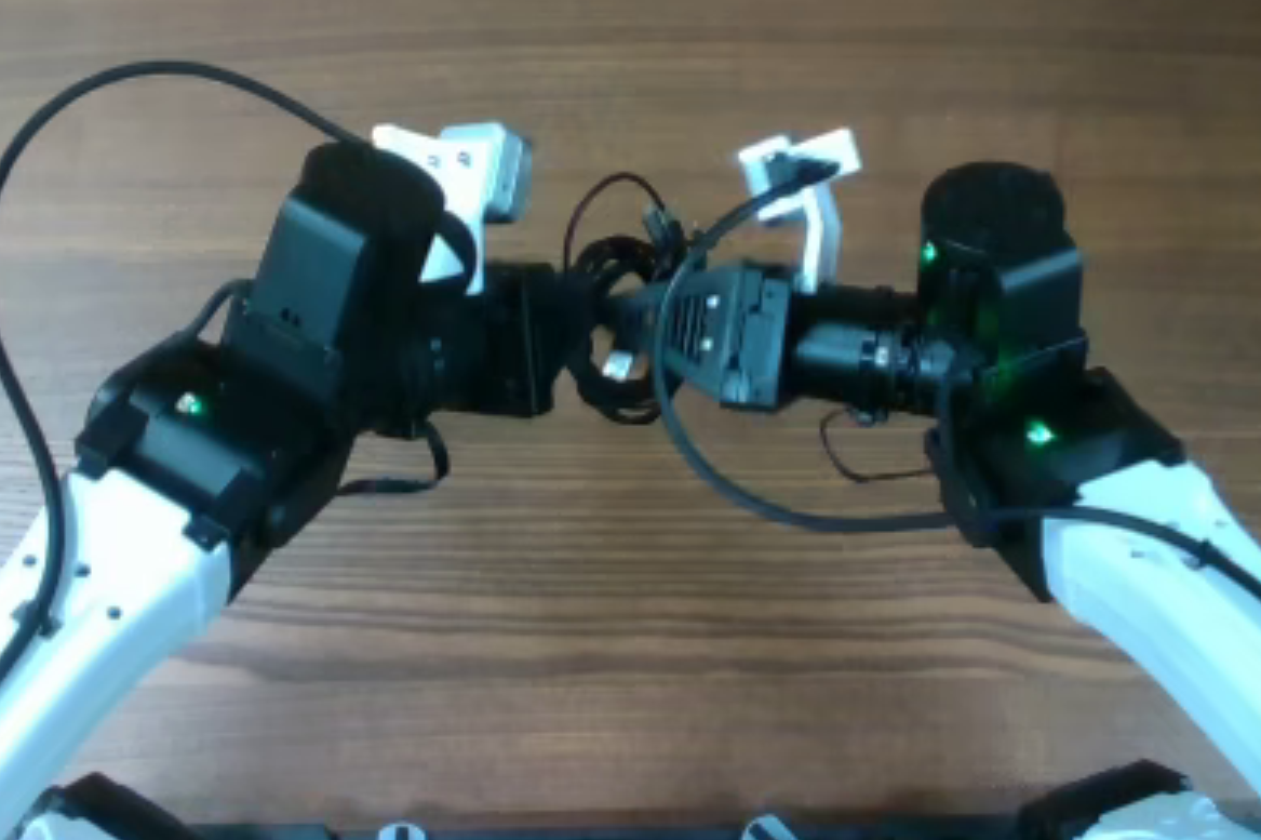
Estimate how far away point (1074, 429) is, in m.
0.614
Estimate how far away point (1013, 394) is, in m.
0.634
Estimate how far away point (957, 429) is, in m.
0.638
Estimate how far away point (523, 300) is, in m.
0.637
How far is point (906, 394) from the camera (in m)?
0.674
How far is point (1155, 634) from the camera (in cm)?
54.1
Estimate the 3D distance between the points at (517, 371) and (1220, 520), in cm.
28.5
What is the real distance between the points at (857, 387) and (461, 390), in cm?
18.4
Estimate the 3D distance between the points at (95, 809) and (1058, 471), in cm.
45.5
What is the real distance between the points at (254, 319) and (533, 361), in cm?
13.3
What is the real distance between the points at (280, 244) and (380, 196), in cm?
4.2
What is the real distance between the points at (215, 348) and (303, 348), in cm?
4.0
